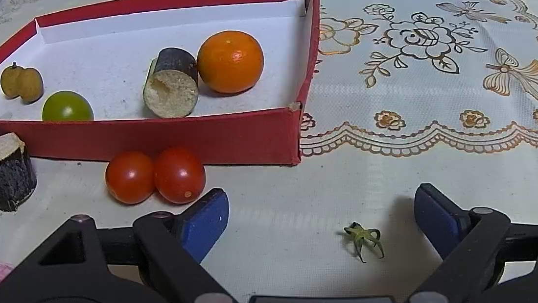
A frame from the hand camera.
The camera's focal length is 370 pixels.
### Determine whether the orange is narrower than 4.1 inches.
Yes.

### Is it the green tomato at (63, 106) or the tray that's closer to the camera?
The green tomato.

